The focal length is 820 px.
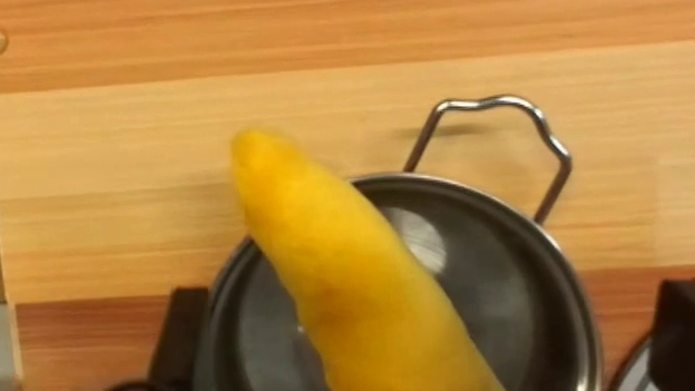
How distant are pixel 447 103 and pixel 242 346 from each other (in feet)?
0.287

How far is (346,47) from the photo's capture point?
0.228m

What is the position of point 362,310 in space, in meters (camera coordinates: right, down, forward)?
(0.003, 0.026, 0.181)

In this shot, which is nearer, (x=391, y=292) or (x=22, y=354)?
(x=391, y=292)

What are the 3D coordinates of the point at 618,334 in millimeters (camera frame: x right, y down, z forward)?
(77, 40, 238)

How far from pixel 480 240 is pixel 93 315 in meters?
0.115

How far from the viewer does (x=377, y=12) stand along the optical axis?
0.227m

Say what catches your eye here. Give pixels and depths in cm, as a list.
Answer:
- plushie (365, 301): 18.0 cm

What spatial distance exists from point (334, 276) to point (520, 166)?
0.254 feet

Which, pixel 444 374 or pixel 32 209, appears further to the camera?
pixel 32 209

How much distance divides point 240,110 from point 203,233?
37mm

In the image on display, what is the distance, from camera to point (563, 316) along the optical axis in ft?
0.694

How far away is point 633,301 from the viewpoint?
0.237 m

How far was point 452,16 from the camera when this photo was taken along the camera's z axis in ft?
0.744

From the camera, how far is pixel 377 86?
0.753 feet

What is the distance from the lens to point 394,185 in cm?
20.8

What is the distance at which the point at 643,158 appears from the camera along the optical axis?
9.11 inches

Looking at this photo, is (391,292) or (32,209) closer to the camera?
(391,292)
